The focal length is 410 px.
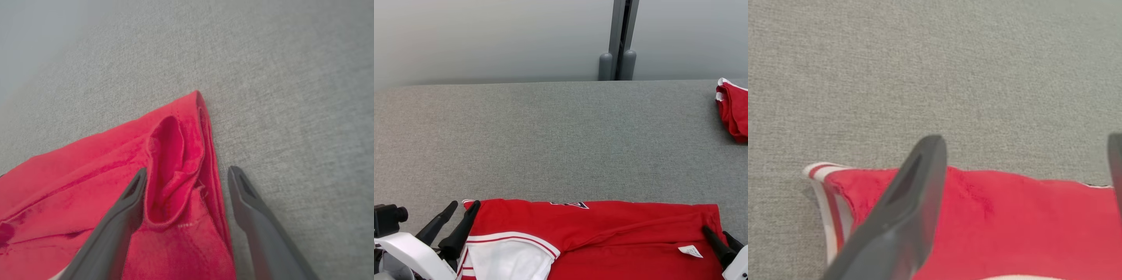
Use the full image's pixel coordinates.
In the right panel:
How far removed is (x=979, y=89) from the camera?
284 millimetres

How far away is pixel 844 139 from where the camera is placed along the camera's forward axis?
236mm

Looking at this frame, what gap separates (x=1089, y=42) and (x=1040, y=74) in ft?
0.312

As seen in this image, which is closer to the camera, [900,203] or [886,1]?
[900,203]

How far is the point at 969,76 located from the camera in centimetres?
28.8

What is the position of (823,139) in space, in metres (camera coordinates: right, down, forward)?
(-0.056, -0.001, 0.233)

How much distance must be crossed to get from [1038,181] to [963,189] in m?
0.050

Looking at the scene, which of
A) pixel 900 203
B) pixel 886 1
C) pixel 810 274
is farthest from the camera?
pixel 886 1

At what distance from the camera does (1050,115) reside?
11.34 inches

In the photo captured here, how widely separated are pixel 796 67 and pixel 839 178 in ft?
0.275

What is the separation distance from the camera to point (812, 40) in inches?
10.63

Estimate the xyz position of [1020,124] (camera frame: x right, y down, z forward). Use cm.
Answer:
(5.8, -1.0, 27.5)

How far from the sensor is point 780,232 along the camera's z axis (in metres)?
0.203

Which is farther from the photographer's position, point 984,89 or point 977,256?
point 984,89

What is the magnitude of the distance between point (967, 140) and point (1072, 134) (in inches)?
3.31

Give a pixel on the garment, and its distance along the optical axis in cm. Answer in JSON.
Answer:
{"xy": [1037, 224], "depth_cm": 22.0}

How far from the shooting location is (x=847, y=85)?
25.7 centimetres

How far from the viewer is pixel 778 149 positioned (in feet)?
0.732
